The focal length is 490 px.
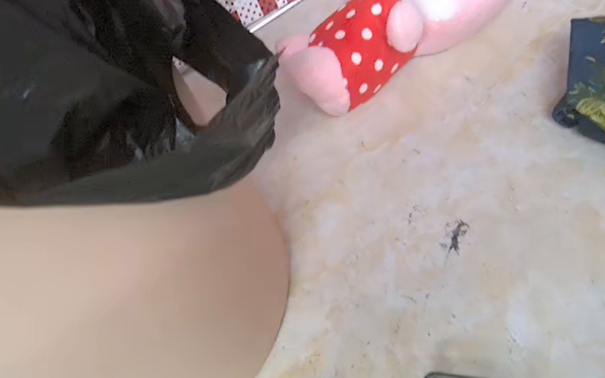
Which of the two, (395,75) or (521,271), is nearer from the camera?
(521,271)

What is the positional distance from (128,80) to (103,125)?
0.017 metres

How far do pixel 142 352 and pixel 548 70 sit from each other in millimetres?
333

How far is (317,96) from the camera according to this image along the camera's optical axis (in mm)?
371

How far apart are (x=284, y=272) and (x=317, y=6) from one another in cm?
31.1

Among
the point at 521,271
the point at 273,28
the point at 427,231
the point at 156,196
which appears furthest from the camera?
the point at 273,28

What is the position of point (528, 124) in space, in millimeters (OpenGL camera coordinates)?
(157, 43, -356)

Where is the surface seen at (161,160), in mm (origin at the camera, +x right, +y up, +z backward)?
(-53, 10, -174)

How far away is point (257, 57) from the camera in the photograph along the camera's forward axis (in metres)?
0.205

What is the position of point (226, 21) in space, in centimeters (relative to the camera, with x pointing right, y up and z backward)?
(-3.6, 7.2, -21.8)

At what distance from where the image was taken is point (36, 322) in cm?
19.1

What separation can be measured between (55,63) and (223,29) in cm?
9.2

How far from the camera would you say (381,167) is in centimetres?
38.0

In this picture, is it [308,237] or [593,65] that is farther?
[308,237]

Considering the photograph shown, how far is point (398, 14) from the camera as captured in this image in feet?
1.149

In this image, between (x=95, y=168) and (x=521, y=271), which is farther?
(x=521, y=271)

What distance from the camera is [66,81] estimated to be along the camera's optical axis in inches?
5.64

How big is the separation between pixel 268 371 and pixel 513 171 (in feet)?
0.678

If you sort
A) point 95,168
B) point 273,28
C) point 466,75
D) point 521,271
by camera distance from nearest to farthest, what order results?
point 95,168, point 521,271, point 466,75, point 273,28

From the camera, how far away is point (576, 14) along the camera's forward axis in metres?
0.391

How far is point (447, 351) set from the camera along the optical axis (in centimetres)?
29.9

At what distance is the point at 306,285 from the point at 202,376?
9.7 centimetres

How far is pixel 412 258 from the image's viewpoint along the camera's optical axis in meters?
0.335
